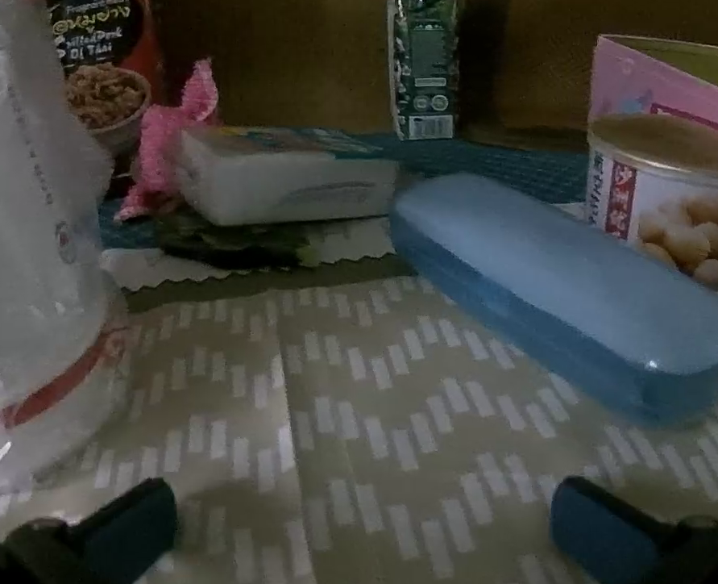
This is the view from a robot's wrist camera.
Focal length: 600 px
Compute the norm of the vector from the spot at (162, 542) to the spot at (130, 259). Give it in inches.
6.5
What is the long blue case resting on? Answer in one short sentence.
The blue case is on a beige surface with a pattern of pale dashes.
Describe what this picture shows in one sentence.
A dim view from a gripper shows a table with a patterned cover, holding a blue case, a can, a white pack, a pink crinkly item and other packages.
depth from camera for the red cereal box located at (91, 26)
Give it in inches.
11.9
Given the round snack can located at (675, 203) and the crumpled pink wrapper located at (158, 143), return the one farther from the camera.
crumpled pink wrapper
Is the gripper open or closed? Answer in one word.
Open
